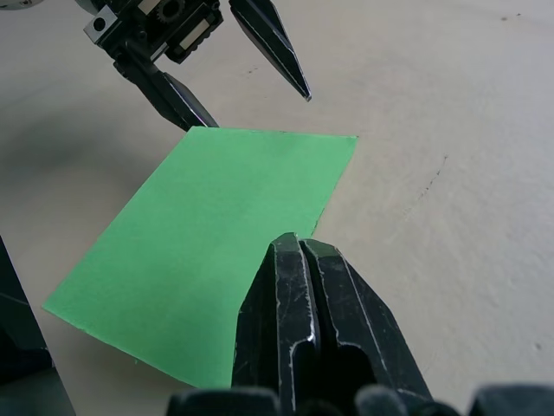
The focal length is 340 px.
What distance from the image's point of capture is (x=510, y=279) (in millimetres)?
131

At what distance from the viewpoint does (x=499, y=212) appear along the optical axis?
148 millimetres

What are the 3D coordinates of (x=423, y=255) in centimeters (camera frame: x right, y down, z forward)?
(6.3, 2.1, 14.5)

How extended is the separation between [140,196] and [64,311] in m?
0.060

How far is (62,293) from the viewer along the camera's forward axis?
12.8cm

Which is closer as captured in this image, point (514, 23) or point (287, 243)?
point (287, 243)

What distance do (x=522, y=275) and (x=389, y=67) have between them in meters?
0.153

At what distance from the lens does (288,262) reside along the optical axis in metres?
0.074

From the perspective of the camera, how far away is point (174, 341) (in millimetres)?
113

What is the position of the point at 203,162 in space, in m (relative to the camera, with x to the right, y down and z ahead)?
(-0.035, -0.021, 0.163)

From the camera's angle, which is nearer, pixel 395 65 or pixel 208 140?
pixel 208 140

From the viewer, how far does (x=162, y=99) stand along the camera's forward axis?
0.184 m

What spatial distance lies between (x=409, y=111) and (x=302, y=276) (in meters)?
0.161

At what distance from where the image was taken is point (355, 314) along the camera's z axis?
63 mm

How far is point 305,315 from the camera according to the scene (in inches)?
2.44

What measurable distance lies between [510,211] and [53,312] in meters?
0.191

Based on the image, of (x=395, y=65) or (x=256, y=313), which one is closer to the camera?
(x=256, y=313)

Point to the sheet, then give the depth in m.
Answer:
[217,225], 0.141 m
